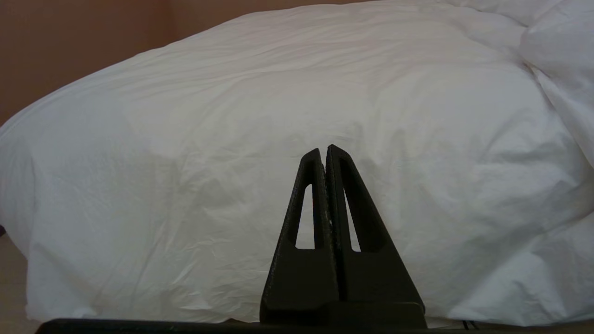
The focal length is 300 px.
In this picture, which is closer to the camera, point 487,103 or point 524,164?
point 524,164

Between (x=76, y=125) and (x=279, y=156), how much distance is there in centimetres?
36.7

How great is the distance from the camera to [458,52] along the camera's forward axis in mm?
659

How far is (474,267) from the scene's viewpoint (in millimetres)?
449

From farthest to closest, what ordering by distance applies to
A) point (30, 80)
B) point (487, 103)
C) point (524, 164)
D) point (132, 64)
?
point (30, 80) → point (132, 64) → point (487, 103) → point (524, 164)

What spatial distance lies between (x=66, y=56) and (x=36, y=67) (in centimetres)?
19.3

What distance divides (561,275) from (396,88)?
0.38 metres

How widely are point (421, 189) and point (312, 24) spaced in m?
0.92

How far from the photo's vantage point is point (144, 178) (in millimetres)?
480

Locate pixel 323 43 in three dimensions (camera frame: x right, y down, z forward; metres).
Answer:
(0.069, -0.344, 0.820)

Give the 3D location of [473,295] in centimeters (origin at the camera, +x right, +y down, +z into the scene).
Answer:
(26.8, 19.1, 45.9)

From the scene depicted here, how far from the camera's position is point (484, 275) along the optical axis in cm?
45.4

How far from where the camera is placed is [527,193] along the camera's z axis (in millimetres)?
428

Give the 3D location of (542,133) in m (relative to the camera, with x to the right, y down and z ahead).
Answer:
(0.349, -0.052, 0.429)

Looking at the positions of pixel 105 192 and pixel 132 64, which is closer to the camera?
pixel 105 192

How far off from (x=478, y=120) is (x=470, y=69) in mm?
140

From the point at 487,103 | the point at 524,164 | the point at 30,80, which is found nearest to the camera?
the point at 524,164

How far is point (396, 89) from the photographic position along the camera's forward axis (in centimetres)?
49.8

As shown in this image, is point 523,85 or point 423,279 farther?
point 523,85

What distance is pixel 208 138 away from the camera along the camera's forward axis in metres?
0.48

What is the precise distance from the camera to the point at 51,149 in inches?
20.10

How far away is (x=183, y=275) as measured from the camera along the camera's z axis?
0.51m

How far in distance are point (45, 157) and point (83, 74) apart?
1401 millimetres
